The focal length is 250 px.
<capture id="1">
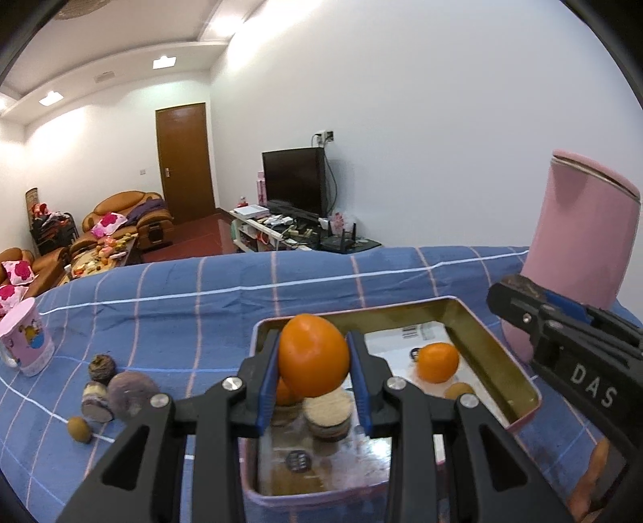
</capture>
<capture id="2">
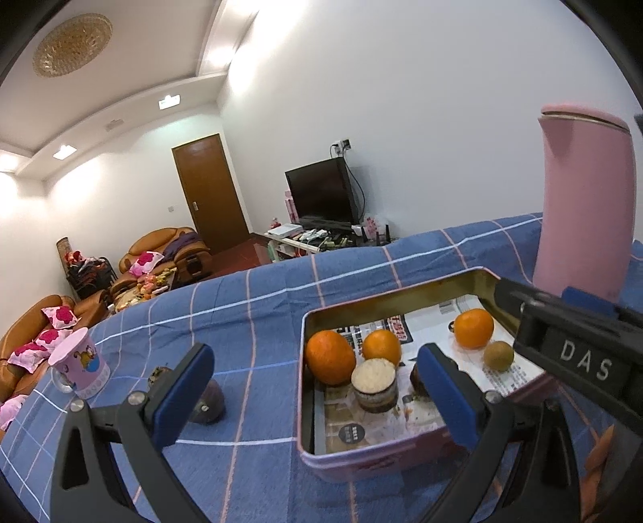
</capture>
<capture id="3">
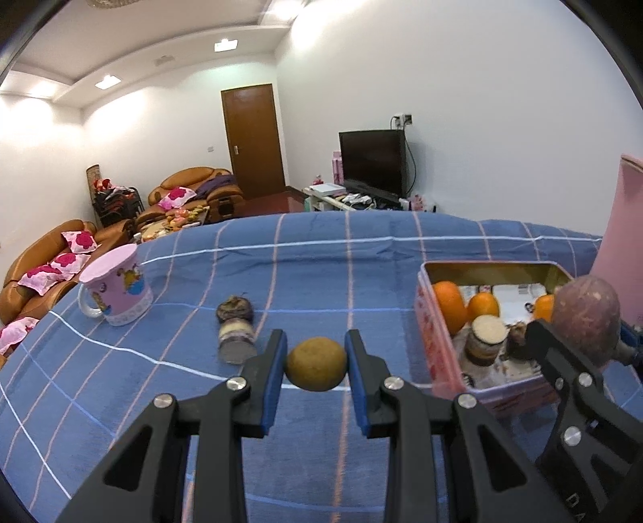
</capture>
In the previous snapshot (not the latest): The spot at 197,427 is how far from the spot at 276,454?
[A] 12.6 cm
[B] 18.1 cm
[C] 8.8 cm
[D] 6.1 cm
C
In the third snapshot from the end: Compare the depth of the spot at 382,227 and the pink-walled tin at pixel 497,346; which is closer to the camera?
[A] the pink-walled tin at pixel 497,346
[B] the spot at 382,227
A
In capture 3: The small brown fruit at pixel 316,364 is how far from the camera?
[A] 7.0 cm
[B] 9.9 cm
B
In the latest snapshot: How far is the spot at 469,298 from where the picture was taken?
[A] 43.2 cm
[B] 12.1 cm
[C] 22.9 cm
C
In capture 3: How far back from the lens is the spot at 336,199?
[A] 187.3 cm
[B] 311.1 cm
A
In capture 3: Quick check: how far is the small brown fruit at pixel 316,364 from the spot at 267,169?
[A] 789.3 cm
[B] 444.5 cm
B
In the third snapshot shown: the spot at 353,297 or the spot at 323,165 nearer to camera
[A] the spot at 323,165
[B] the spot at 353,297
B
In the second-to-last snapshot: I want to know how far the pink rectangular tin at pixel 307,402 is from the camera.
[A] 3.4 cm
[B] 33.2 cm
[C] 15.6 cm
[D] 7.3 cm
C
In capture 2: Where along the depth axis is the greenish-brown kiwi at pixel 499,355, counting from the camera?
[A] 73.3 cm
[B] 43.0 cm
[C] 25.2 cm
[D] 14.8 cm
D
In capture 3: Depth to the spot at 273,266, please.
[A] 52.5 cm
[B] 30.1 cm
B
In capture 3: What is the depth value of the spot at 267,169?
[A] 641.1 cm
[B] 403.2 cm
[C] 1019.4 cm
B
